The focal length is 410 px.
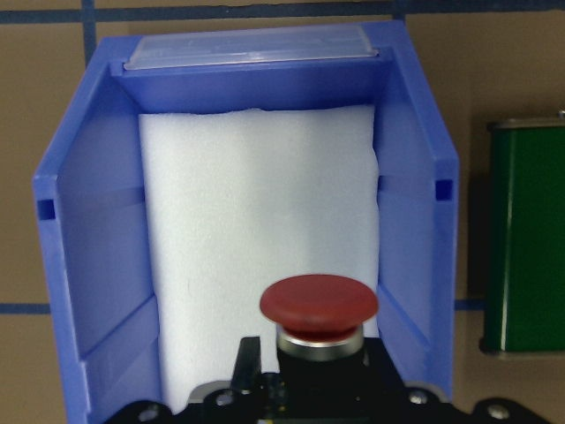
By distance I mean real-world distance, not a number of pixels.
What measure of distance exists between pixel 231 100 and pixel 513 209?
20.1 cm

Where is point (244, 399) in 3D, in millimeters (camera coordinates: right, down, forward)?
(-11, 51, 112)

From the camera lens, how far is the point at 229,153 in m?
0.30

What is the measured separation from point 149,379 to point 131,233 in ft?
0.36

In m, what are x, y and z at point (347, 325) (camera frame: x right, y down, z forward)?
(0.021, 0.037, 0.135)

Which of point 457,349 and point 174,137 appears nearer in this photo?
point 174,137

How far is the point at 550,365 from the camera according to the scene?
34.8 centimetres

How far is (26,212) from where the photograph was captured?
1.104 ft

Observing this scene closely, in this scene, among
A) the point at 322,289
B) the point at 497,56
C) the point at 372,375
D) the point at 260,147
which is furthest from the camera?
the point at 497,56

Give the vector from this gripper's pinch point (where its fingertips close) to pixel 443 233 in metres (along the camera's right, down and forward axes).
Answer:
(0.063, -0.048, 0.035)

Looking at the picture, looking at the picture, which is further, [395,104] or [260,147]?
[260,147]

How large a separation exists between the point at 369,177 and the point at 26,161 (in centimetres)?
27.4

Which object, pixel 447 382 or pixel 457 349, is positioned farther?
pixel 457 349

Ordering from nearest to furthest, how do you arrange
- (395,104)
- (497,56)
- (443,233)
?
1. (443,233)
2. (395,104)
3. (497,56)

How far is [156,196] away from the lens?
0.30m

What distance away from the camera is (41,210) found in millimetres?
197

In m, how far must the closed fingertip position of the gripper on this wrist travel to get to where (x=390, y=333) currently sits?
0.13

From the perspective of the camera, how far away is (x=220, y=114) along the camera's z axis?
0.30 meters

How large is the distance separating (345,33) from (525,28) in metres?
0.16

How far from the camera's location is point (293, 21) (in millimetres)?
316

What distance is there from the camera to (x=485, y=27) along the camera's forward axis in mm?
315

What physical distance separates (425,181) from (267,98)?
5.28 inches

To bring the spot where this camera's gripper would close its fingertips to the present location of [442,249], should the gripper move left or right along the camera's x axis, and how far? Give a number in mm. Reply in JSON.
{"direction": "right", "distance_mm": 63}

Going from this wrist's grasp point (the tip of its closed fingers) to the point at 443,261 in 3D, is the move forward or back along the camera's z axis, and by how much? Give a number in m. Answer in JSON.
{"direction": "forward", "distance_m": 0.037}

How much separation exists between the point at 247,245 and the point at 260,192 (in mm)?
41

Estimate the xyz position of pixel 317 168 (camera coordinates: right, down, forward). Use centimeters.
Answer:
(2.4, -3.3, 29.8)

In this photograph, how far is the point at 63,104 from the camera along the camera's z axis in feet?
1.07
